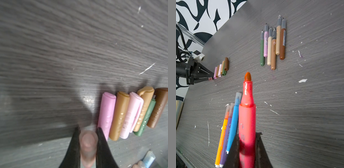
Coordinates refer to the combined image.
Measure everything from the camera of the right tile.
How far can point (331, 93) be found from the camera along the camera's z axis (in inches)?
5.81

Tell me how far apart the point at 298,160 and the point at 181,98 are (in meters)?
0.795

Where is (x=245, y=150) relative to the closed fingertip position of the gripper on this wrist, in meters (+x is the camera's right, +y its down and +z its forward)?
(0.003, -0.007, -0.027)

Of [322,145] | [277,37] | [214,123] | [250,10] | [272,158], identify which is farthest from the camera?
[250,10]

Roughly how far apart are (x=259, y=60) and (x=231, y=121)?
16.6 centimetres

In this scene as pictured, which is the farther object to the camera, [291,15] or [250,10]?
[250,10]

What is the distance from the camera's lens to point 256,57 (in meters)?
0.279

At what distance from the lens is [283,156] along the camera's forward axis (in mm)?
150

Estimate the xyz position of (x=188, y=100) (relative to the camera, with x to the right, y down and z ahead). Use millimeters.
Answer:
(-439, 97, 522)

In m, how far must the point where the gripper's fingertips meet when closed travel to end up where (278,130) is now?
0.091

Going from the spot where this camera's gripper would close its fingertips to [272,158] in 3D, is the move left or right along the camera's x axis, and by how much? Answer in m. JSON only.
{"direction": "right", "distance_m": 0.034}

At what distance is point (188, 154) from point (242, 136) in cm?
40.2

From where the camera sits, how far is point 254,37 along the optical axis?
0.328m

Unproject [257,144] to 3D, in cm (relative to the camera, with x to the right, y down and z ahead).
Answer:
(-0.2, 4.2, 7.0)

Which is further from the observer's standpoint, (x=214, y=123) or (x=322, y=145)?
(x=214, y=123)

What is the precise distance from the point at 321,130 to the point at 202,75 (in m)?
0.391

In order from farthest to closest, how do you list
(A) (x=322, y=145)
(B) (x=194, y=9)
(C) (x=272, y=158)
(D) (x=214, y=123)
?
(B) (x=194, y=9), (D) (x=214, y=123), (C) (x=272, y=158), (A) (x=322, y=145)

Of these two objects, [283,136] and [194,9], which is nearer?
[283,136]

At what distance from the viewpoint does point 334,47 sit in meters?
0.169

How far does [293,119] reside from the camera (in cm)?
16.2

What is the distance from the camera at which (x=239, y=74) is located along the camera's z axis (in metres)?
0.298

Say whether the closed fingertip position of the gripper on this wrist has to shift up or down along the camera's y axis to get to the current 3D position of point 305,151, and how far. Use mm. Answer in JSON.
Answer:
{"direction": "down", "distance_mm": 36}

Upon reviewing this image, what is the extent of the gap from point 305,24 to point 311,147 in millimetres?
218

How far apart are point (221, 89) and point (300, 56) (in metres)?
0.268

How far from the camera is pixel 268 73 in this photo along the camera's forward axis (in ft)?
0.751

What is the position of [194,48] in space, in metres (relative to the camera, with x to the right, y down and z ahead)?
(-0.571, -0.292, 0.755)

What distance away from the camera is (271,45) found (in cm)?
24.3
